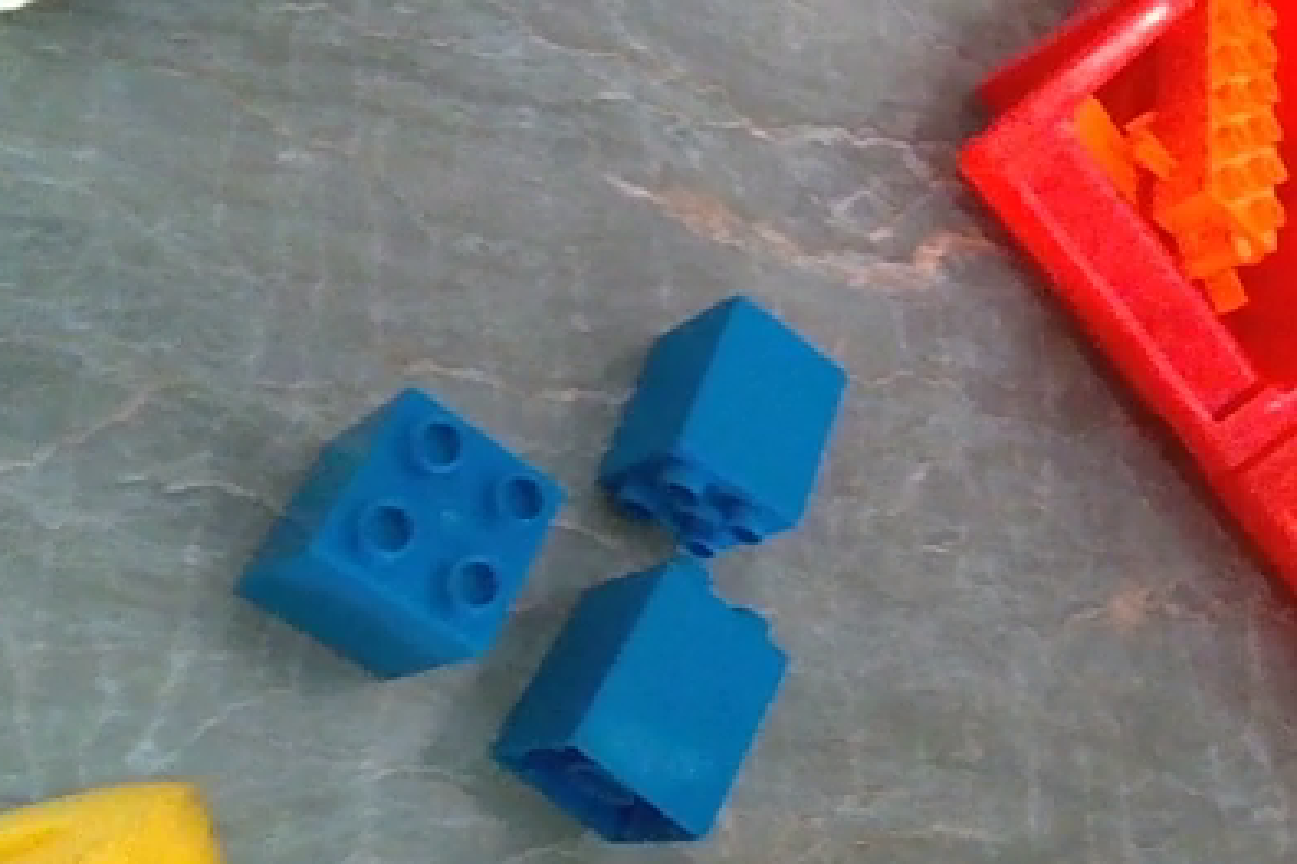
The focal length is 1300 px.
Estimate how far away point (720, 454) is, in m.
0.250
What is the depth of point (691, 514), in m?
0.264
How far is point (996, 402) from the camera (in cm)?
35.4
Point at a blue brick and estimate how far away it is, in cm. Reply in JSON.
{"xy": [402, 550], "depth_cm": 19.4}
